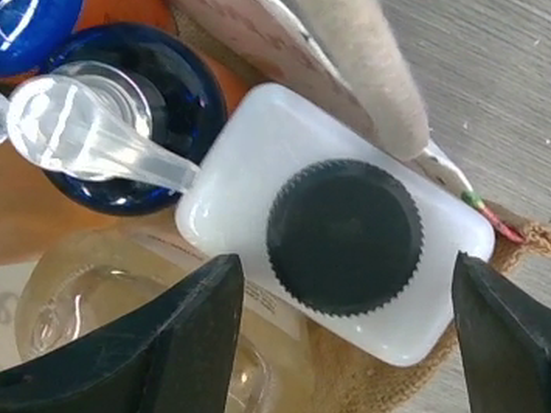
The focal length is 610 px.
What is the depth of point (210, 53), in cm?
28.0
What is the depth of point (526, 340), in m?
0.09
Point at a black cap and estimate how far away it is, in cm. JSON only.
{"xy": [343, 236], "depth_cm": 13.4}
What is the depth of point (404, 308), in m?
0.15
